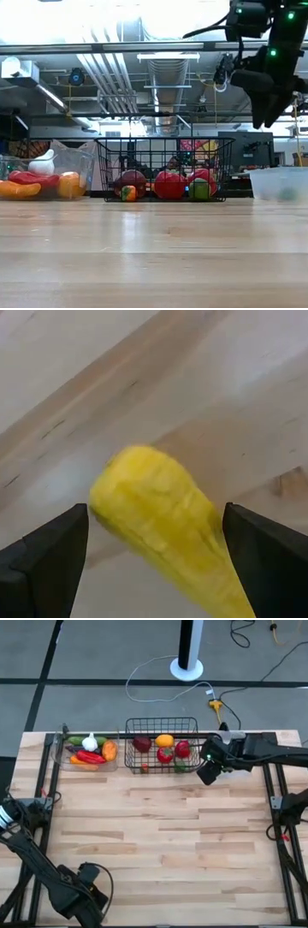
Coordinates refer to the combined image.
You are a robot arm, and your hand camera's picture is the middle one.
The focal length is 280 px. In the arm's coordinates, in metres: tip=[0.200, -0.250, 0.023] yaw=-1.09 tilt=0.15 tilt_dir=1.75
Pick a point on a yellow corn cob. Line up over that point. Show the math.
Yellow corn cob: pixel (160, 523)
Where the gripper would land: (158, 503)
Offset right in the picture ≈ 0.001 m
Offset up in the picture ≈ -0.009 m
Picture right, in the arm's axes = (cos(yaw), sin(yaw)) = (cos(-1.09), sin(-1.09)) = (0.462, -0.887)
Picture up, in the arm's axes = (-sin(yaw), cos(yaw)) = (0.887, 0.462)
Move = offset right × picture right + offset up × picture up = 0.001 × (0.462, -0.887) + (-0.009) × (0.887, 0.462) = (-0.008, -0.005) m
New position = tip + move = (0.200, -0.250) + (-0.008, -0.005) = (0.192, -0.255) m
Distance to move = √((-0.008)² + (-0.005)²) = 0.009 m
Already lined up (within 0.02 m)? 0.009 < 0.02, so yes
